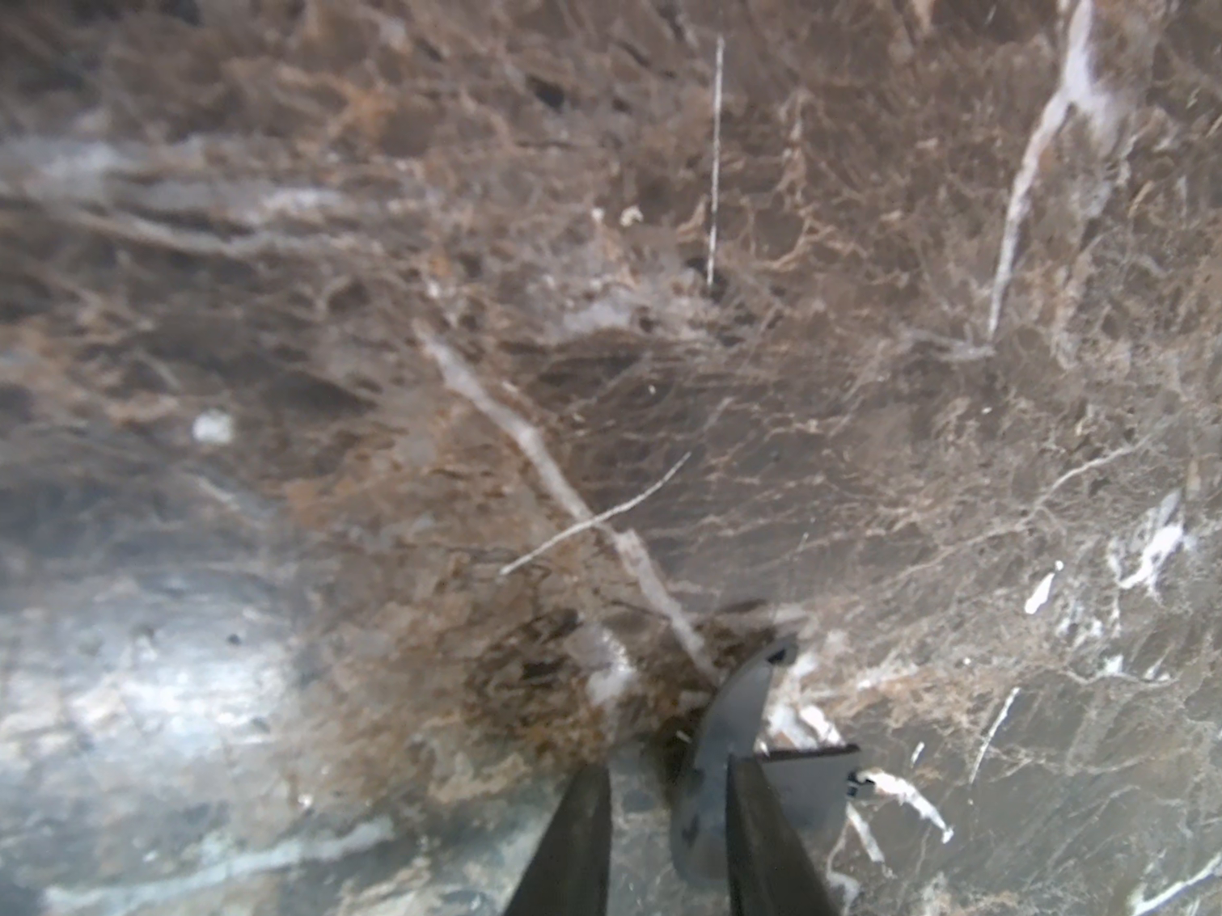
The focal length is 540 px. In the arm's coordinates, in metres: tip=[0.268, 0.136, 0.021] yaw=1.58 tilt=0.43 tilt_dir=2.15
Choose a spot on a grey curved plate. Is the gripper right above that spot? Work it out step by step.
Grey curved plate: pixel (735, 697)
Going straight down, the gripper lands at: (653, 753)
Gap right in the image ≈ 0.016 m
Gap up in the image ≈ 0.009 m
Image right, in the arm's axes = (cos(yaw), sin(yaw)) = (cos(1.58), sin(1.58)) = (-0.009, 1.000)
Image up, in the arm's axes = (-sin(yaw), cos(yaw)) = (-1.000, -0.009)
Move = gap right · image right + gap up · image up = 0.016 · (-0.009, 1.000) + 0.009 · (-1.000, -0.009) = (-0.009, 0.016) m
New position = tip + move = (0.268, 0.136) + (-0.009, 0.016) = (0.259, 0.152) m
Length of the move = √((-0.009)² + 0.016²) = 0.018 m
Lined up (within 0.02 m)? 0.018 < 0.02, so yes
